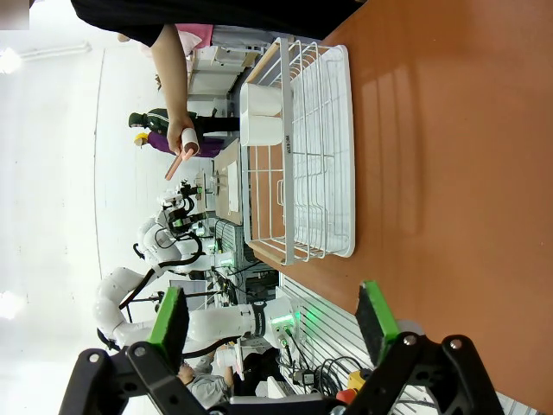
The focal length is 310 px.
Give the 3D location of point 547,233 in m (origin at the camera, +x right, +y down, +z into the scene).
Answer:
(0.276, 0.020, 0.233)

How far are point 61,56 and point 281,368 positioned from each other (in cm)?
431.6

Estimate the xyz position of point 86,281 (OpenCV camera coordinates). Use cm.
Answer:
(-230.8, 82.2, 325.2)

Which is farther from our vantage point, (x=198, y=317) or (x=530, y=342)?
(x=198, y=317)

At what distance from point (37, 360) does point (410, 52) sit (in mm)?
4804

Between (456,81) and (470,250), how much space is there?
0.219 m

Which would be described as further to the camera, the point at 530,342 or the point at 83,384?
the point at 530,342

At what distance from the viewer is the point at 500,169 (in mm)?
290

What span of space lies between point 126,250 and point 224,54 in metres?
2.551

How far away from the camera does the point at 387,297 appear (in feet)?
1.642

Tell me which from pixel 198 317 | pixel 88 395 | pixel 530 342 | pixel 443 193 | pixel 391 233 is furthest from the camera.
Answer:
pixel 198 317

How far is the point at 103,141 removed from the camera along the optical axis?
3.291 m

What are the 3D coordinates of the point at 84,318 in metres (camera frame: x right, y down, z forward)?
(-2.400, 1.306, 3.228)

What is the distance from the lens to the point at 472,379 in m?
0.083

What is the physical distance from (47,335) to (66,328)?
1.161ft

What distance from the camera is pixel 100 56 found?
320.8 centimetres

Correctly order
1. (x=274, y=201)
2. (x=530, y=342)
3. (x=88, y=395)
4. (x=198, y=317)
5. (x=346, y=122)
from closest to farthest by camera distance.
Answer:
(x=88, y=395) < (x=530, y=342) < (x=346, y=122) < (x=198, y=317) < (x=274, y=201)

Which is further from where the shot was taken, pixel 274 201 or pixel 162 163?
pixel 162 163

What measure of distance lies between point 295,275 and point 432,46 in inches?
27.42

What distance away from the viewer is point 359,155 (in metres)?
0.578

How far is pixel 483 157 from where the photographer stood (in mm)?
314

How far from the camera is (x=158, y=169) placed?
3537mm

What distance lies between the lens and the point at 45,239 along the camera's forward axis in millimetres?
3058
